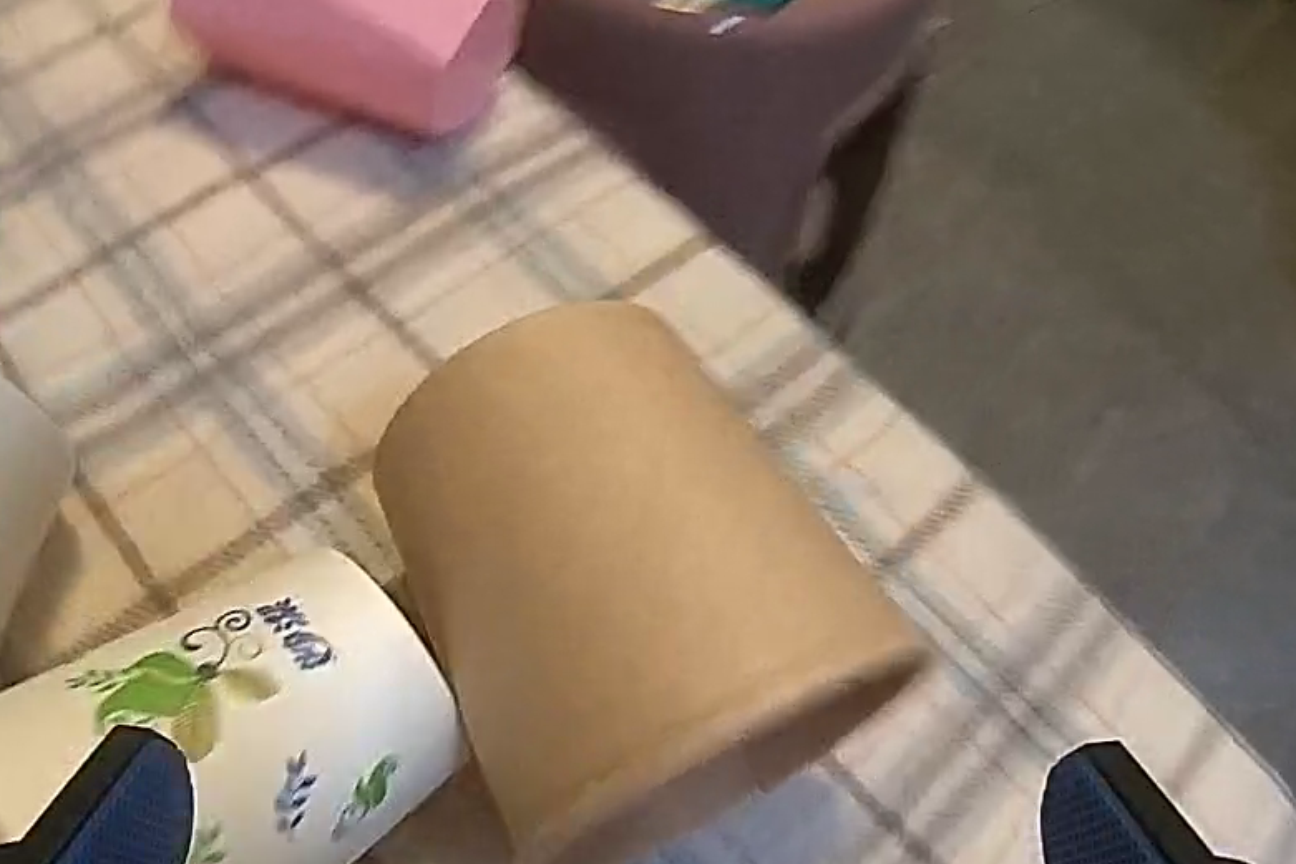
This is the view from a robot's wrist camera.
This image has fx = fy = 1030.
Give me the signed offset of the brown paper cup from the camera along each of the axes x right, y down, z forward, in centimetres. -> (0.3, 2.7, 15.6)
